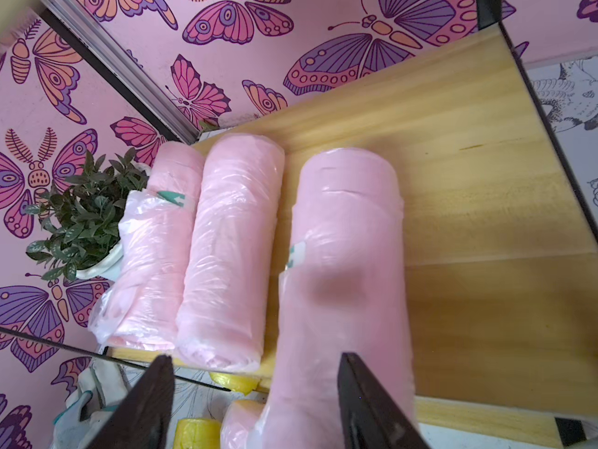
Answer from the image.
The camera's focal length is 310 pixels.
the pale pink roll at (220, 320) fingertip range: 52 millimeters
